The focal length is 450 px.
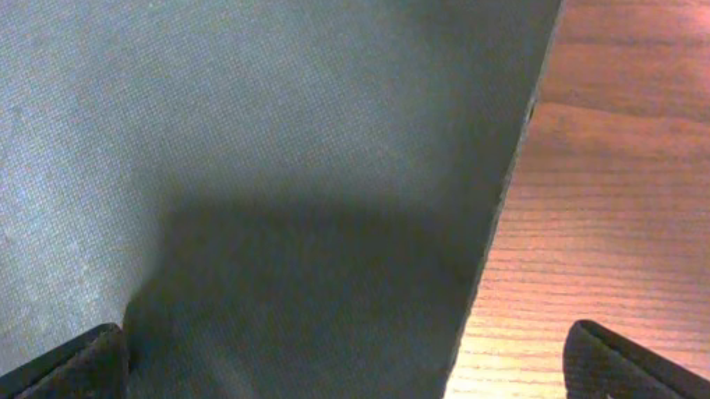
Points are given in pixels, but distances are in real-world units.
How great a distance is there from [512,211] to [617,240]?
0.142ft

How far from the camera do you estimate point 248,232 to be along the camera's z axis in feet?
0.323

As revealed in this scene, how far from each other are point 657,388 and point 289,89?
86 millimetres

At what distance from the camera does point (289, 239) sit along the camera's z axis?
0.098 metres

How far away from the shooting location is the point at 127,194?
0.101 metres

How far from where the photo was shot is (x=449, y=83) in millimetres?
99

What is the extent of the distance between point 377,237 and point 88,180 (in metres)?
0.068

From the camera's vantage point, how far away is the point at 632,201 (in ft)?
0.610

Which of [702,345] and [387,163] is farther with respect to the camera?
[702,345]

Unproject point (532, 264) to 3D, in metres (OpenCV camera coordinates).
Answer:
(0.071, 0.026, 0.184)

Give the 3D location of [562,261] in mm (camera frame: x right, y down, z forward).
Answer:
(83, 25, 184)

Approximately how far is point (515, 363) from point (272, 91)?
0.145 meters

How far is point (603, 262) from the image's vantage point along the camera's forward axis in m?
0.184

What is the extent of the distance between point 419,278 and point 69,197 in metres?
0.082

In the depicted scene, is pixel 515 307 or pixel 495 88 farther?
pixel 515 307

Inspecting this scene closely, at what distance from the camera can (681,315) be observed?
0.183m

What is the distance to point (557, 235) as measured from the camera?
18.5 cm

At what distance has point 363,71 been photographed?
10.1cm

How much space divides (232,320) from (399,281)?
37 millimetres

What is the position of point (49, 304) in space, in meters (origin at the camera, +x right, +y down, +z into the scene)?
(-0.069, 0.024, 0.100)
